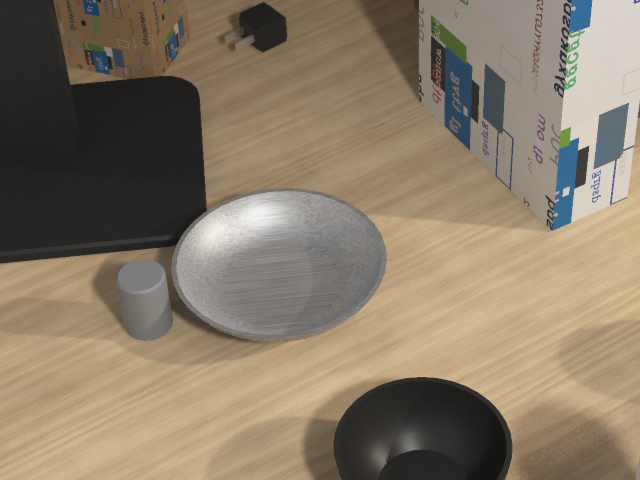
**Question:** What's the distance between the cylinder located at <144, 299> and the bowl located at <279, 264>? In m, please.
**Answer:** 0.100m

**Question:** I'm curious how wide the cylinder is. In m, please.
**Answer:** 0.028m

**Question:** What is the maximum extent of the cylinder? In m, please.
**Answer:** 0.048m

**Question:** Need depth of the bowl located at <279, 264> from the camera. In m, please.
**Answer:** 0.921m

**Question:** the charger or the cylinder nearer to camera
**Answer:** The cylinder

